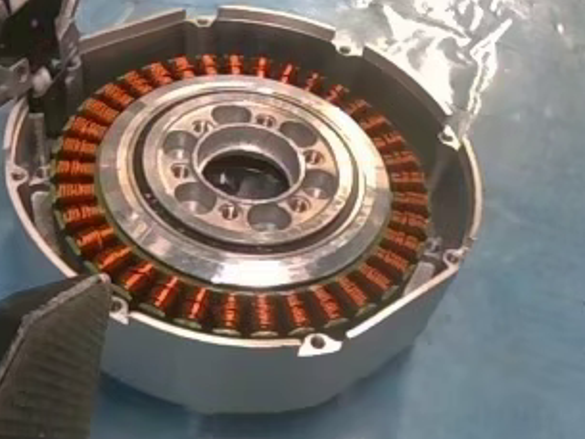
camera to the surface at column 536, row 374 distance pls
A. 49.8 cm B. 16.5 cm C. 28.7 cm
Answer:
B
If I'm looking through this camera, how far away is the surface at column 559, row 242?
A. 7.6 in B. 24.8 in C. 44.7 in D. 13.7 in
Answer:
A
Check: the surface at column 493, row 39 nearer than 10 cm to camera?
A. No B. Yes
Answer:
A
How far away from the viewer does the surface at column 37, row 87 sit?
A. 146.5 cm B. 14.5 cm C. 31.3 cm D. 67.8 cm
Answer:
B
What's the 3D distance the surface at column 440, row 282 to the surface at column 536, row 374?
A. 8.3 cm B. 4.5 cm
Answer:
B
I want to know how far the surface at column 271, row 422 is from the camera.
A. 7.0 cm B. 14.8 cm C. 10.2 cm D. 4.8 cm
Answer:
B
